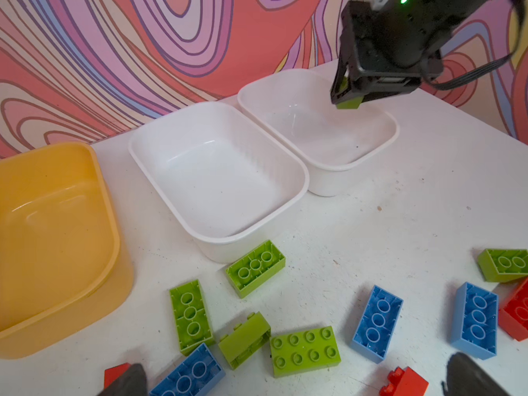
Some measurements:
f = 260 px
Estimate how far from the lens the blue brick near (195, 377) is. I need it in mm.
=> About 234 millimetres.
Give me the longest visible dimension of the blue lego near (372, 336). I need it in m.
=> It's 0.068 metres long.
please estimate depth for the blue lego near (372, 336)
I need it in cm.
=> Around 26.3 centimetres.
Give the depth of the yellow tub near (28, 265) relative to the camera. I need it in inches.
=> The yellow tub near (28, 265) sits about 12.7 inches away.
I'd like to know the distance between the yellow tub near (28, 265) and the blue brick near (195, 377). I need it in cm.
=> Just about 26.1 centimetres.
